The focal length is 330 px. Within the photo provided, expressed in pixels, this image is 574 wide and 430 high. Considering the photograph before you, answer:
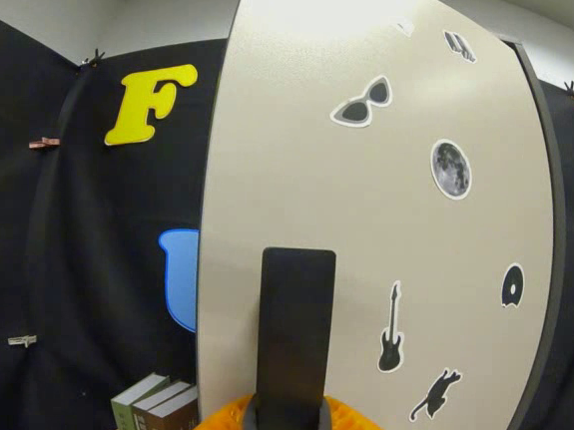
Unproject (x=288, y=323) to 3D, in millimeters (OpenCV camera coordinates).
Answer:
(1, 46, 113)

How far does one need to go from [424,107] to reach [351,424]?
0.221 metres

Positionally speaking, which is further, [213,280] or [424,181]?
[424,181]

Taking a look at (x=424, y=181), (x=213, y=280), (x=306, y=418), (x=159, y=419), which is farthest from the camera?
(x=159, y=419)

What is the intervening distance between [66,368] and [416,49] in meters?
1.110

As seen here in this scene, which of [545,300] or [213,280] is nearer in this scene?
[213,280]

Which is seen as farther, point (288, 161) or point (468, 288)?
point (468, 288)

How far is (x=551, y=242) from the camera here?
0.795 feet

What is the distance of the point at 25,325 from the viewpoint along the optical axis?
656 millimetres

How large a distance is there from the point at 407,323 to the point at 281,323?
0.104 meters

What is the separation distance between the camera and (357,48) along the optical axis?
0.645ft

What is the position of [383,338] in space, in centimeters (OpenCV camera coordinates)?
(5.8, 8.1, 17.0)

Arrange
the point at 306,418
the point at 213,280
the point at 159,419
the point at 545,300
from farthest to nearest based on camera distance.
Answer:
the point at 159,419 → the point at 545,300 → the point at 213,280 → the point at 306,418

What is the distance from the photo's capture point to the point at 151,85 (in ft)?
2.862

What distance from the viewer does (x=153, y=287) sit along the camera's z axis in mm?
731

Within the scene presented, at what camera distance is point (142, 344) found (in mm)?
702

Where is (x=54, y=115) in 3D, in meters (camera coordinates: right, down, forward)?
(-0.793, -0.426, 0.854)

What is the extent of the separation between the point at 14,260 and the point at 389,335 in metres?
0.987

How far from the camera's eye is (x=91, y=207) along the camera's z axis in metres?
0.793

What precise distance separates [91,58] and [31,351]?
1234 millimetres

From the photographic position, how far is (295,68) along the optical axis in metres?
0.181

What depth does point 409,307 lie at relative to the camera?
178mm

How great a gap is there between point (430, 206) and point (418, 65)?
12.9 centimetres
